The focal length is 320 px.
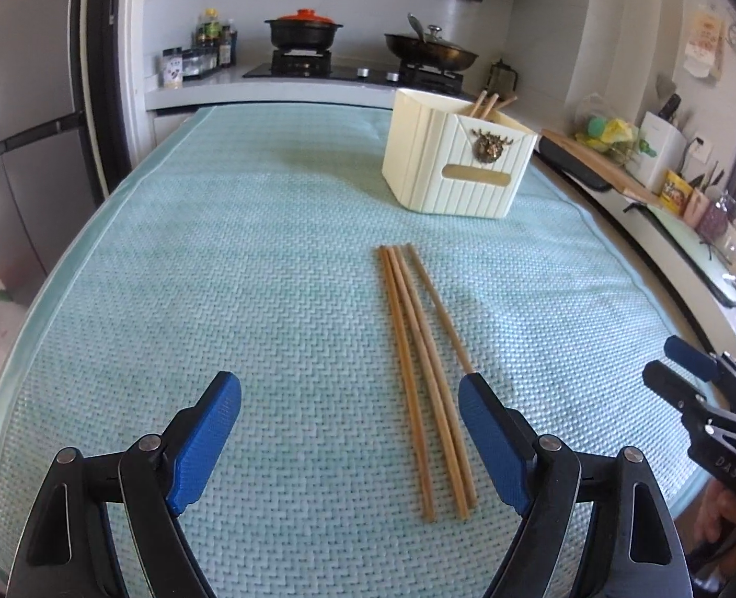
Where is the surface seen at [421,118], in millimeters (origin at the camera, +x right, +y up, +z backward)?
(59, 190, -301)

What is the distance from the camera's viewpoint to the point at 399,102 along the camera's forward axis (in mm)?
345

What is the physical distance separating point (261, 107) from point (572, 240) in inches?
26.96

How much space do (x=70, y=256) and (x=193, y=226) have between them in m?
0.148

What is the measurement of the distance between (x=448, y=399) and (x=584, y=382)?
0.140 meters

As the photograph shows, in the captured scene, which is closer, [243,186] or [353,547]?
[353,547]

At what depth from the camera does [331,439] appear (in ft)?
0.566

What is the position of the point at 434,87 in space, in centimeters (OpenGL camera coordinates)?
(22.3, 67.5, -86.0)

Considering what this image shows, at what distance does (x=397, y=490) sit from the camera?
0.512ft

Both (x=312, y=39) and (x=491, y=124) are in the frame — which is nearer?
(x=491, y=124)

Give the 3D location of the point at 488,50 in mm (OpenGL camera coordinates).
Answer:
(554, 1079, -1037)

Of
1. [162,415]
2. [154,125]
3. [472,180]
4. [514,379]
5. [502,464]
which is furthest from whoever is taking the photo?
[154,125]

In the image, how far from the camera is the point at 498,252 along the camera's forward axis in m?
0.332

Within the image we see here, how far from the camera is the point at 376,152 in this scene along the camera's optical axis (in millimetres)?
497

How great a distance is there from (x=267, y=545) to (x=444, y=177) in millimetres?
366

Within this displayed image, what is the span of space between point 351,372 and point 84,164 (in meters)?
0.932

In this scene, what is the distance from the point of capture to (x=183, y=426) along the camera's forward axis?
7.5cm

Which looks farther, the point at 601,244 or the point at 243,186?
the point at 601,244

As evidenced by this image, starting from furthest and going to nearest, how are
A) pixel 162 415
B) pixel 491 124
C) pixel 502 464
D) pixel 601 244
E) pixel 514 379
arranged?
pixel 601 244, pixel 491 124, pixel 514 379, pixel 162 415, pixel 502 464

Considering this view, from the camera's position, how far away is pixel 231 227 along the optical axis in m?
0.297

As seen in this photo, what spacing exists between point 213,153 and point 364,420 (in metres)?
0.445

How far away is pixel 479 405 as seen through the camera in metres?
0.098

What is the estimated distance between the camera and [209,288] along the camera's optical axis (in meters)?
0.237
